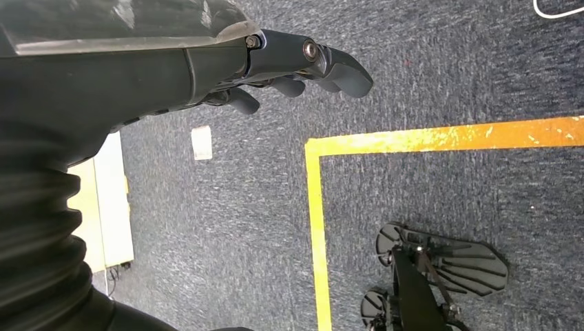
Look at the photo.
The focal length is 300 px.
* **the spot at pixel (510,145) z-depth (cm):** 48.2
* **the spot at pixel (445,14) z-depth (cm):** 51.7
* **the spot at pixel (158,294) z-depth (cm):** 144.8
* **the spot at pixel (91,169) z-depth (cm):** 145.2
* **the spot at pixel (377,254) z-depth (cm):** 66.3
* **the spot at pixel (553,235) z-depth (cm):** 46.1
